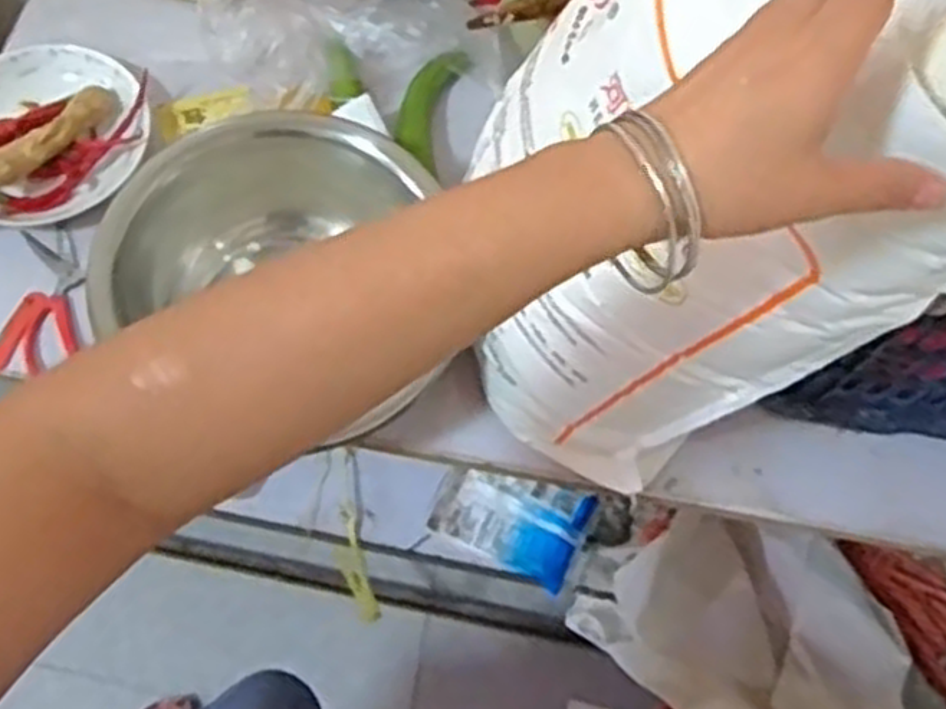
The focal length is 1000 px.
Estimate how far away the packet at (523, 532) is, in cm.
111.6
